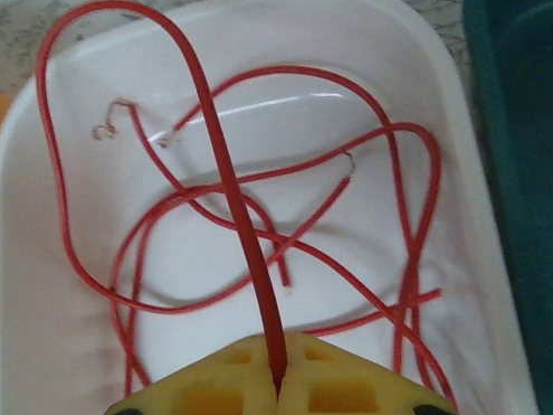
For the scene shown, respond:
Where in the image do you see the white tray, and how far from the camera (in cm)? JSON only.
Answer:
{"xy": [17, 294], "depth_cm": 15.6}

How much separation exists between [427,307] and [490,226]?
0.066 meters

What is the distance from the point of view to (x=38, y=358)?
16.0 centimetres

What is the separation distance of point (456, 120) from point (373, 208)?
0.069 metres

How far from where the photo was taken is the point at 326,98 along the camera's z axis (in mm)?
190

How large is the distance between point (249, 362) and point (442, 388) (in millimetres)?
108

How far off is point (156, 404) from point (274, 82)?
0.150 meters

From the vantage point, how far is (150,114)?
197 mm

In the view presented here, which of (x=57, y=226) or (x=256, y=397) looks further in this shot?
(x=57, y=226)

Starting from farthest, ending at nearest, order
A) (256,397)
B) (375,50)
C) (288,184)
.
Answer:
(288,184) → (375,50) → (256,397)

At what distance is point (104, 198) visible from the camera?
0.201 m

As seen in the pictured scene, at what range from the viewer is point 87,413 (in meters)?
0.178

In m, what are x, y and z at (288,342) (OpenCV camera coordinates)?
(0.002, 0.027, 0.089)

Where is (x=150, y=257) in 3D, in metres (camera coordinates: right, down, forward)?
(-0.059, 0.023, 0.204)

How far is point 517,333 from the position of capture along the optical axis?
107 mm

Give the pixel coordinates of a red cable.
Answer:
[236, 205]

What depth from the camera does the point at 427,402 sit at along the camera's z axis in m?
0.066

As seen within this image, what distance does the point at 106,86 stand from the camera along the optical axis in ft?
0.566

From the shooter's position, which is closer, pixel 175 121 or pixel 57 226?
pixel 57 226
